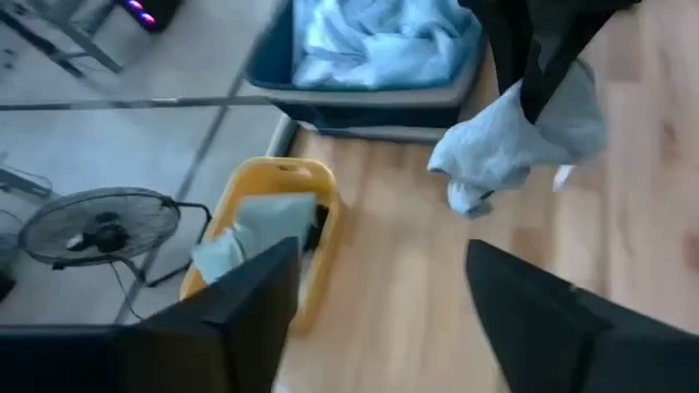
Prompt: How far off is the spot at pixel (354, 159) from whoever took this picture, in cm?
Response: 50.2

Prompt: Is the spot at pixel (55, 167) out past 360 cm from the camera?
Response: no

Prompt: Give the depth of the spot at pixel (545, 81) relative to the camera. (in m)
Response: 0.192

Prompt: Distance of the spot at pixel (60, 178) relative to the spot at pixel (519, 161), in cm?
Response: 302.5

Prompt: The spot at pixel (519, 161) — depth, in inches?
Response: 7.7

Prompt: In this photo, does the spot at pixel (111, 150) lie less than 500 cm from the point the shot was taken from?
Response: yes

